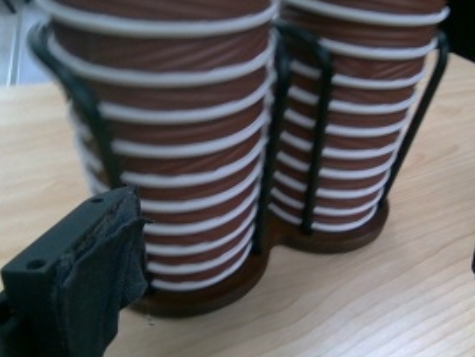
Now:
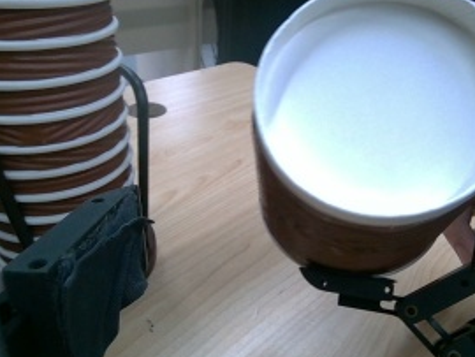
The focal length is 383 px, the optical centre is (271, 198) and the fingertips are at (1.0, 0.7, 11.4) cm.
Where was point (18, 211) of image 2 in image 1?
[322, 142]
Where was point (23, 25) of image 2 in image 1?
out of view
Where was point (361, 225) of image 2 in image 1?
out of view
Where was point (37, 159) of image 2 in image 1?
[359, 93]
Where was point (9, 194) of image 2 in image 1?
[325, 123]
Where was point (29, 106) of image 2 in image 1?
[375, 40]
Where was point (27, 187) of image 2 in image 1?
[340, 119]
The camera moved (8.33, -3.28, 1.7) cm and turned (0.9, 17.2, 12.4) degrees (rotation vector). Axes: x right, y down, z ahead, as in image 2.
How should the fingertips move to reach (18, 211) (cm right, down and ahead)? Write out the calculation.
Match in image 1: (322, 142)
Lens distortion: small
Without the rotation = (322, 142) rotated by (-0.9, -17.2, -12.4) degrees = (194, 150)
Parallax in x = 194 - 18 = 176 px
Pixels from centre = 194 - 271 = -77 px
Depth = (focal length · move right - pixels from centre · move ahead) / parallax = (383 · 8.33 - (-77) · 1.7) / 176 = (3190.39 - (-130.9)) / 176 = 3321.29 / 176 = 18.9 cm
Right of the camera = (x - centre x) · depth / focal length = (18 - 271) · 18.9 / 383 = -12.5 cm
Down from the camera = (y - centre y) · depth / focal length = (211 - 198) · 18.9 / 383 = 0.6 cm
From the fingertips = (right, down, depth) - fingertips = (-12.5, 0.6, 18.9) - (1.0, 0.7, 11.4) = (-13.5, -0.1, 7.5) cm
If I closed now, would that point be between the fingertips? no
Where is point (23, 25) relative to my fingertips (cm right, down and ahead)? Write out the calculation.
Match in image 1: out of view, so can't triangulate
Depth ≈ 14.8 cm
Right of the camera ≈ -9.7 cm
Down from the camera ≈ -6.8 cm
From the fingertips = (right, down, depth) - fingertips = (-9.7, -6.8, 14.8) - (1.0, 0.7, 11.4) = (-10.7, -7.5, 3.4) cm
If I closed now, would that point be between the fingertips? no
